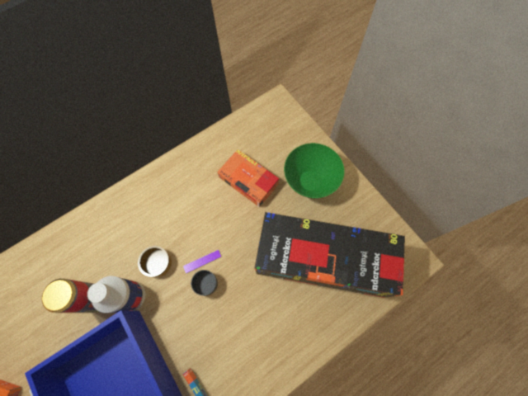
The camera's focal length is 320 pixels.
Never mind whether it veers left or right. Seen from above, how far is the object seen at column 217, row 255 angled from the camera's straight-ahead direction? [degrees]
67
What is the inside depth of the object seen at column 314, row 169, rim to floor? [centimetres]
5.8
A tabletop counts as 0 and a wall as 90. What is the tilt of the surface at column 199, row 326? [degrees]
0
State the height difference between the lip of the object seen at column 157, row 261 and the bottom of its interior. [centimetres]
2.4
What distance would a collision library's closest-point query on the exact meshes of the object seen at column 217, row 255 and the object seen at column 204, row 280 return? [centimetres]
1.5
